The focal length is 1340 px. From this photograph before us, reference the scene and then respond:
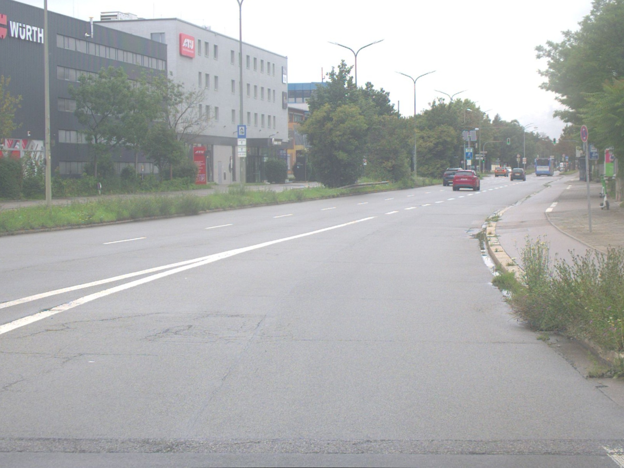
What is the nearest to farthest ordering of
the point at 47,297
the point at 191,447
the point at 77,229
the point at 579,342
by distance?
the point at 191,447
the point at 579,342
the point at 47,297
the point at 77,229

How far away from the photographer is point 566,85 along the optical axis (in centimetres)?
7093

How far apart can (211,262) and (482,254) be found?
6.44 m

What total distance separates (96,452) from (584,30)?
75524 mm

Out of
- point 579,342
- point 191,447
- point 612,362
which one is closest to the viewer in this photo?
point 191,447

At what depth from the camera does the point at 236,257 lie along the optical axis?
2602 cm

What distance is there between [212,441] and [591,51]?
62.6 meters

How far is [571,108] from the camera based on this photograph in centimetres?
7842

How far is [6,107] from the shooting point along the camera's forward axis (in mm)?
75797

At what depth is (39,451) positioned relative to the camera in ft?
25.5

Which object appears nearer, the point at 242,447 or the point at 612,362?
the point at 242,447

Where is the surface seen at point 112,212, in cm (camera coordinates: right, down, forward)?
(-617, -67, 4136)

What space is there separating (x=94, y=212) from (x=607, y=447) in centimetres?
3320

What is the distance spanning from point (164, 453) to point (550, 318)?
307 inches

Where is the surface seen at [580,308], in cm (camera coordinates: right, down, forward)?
(274, 76, 1367)

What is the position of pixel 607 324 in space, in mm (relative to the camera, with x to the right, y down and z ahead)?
(2811, 856, 12755)

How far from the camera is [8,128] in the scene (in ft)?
244

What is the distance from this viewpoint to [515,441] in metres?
8.25

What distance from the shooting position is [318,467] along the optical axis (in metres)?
7.47

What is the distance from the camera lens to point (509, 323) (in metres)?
15.3

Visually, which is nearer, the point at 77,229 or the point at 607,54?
the point at 77,229

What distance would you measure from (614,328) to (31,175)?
6669 centimetres

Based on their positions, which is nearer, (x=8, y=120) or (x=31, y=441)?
(x=31, y=441)
